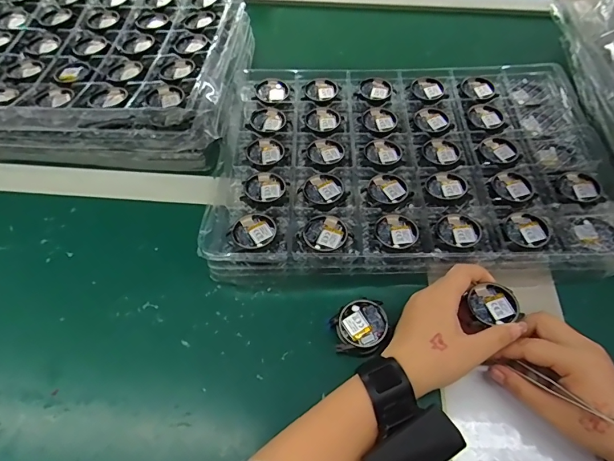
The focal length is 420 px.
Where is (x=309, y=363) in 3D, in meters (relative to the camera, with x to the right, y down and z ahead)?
(0.003, 0.126, 0.397)

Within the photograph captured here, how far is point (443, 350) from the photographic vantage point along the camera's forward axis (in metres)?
0.33

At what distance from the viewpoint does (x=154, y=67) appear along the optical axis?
0.55 meters

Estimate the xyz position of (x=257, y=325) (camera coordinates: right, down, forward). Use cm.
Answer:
(-4.9, 9.4, 41.7)

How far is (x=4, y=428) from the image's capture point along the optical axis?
1.241 ft

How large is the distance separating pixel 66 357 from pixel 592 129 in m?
0.63

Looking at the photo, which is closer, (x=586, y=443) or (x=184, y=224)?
(x=586, y=443)

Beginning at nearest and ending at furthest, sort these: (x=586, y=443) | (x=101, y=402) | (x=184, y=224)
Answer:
1. (x=586, y=443)
2. (x=101, y=402)
3. (x=184, y=224)

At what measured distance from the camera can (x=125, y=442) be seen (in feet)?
1.21

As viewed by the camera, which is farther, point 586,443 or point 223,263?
point 223,263

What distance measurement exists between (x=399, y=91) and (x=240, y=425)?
0.45m

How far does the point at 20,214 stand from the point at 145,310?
0.680 ft

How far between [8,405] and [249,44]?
563 mm

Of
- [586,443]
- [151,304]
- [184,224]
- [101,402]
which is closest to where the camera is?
[586,443]

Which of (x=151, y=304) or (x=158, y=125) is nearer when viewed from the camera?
(x=151, y=304)

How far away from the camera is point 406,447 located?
302 millimetres

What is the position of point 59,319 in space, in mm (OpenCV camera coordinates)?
(-249, 90, 432)

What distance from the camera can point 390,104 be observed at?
0.55 metres

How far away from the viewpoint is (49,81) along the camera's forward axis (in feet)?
1.78

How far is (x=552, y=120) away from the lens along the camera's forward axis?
0.53 metres

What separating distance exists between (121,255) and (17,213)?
0.476 feet

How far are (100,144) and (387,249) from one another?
0.36 metres

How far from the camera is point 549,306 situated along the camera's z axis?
0.42 metres
